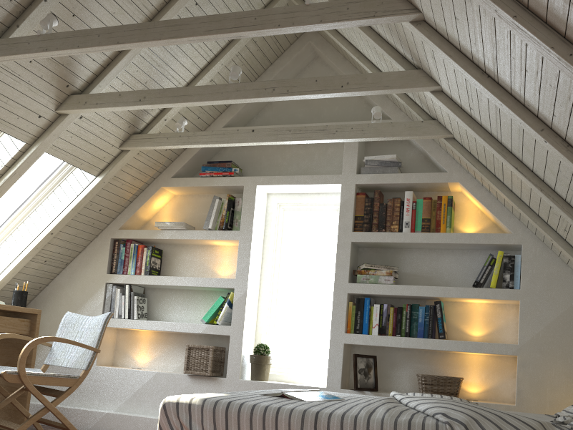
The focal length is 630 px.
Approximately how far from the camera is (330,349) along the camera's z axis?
392 cm

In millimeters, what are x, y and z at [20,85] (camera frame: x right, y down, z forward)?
(-1365, -656, 3364)

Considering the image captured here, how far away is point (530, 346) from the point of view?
352cm

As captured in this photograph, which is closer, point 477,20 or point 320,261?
point 477,20

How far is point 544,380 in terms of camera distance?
3.45 meters

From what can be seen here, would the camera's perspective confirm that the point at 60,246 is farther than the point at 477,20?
Yes

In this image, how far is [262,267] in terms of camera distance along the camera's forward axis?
4.43 metres

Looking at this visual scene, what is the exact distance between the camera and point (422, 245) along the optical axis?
3.97 metres

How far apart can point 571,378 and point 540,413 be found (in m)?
0.26

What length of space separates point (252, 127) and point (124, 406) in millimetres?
2145

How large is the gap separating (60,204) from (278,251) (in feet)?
4.96

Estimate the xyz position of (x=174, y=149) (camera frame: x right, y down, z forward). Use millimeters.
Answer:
(-793, -452, 4554)

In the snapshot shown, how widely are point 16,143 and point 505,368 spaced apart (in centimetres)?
316

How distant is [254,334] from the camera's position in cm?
431

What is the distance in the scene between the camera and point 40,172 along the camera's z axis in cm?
427

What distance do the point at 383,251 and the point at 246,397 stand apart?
205 centimetres

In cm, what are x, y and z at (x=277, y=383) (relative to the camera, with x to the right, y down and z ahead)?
(-6, 109, 397)

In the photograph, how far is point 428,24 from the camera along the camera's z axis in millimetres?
2380

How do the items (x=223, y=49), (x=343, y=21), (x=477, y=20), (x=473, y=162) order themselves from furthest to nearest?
1. (x=223, y=49)
2. (x=473, y=162)
3. (x=343, y=21)
4. (x=477, y=20)

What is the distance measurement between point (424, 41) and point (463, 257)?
1.90m

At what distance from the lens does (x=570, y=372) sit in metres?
3.42

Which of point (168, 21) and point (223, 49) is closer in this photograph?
point (168, 21)

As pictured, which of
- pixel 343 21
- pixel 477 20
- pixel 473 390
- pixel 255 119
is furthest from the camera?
pixel 255 119
